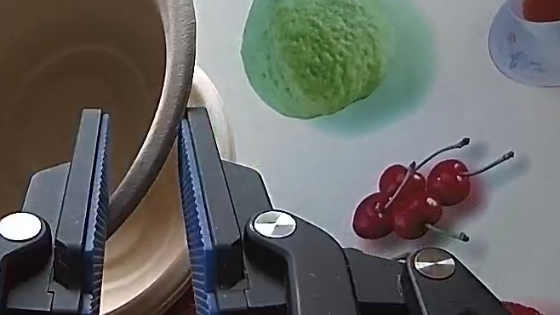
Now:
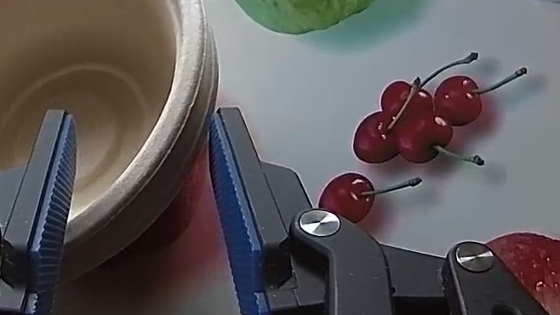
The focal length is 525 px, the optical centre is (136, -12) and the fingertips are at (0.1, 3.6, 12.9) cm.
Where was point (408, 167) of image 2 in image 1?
[401, 242]
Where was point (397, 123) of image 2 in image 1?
[393, 203]
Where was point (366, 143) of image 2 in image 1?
[364, 221]
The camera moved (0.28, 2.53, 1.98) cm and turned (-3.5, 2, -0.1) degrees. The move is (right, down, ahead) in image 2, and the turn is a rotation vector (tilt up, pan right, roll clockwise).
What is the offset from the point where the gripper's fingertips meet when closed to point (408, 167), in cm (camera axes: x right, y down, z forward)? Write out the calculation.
Same point in image 1: (401, 242)
Lens distortion: too large to triangulate
Depth by eye ≈ 14.8 cm
Right of the camera ≈ 8.9 cm
Down from the camera ≈ 5.8 cm
Offset = (right, down, depth) − fingertips = (8.9, 5.8, 14.8) − (0.1, 3.6, 12.9) = (8.8, 2.2, 1.9) cm
Would the fingertips close on that exact spot? no
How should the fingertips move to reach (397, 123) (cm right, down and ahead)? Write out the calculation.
Same point in image 1: (393, 203)
Lens distortion: too large to triangulate
Depth by eye ≈ 15.9 cm
Right of the camera ≈ 8.9 cm
Down from the camera ≈ 4.6 cm
Offset = (right, down, depth) − fingertips = (8.9, 4.6, 15.9) − (0.1, 3.6, 12.9) = (8.8, 1.0, 3.0) cm
Would the fingertips close on that exact spot? no
